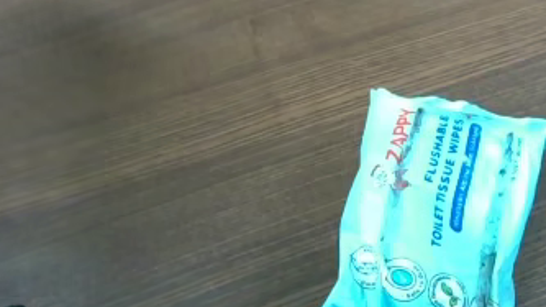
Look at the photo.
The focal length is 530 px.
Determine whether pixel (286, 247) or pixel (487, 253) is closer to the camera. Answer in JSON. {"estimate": "pixel (487, 253)"}
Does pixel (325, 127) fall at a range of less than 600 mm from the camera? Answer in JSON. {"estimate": true}
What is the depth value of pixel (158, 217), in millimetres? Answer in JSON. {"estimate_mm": 248}
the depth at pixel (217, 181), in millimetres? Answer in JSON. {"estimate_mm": 255}
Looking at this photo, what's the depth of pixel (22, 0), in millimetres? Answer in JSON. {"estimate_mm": 392}
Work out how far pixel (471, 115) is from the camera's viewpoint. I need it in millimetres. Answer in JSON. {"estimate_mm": 200}
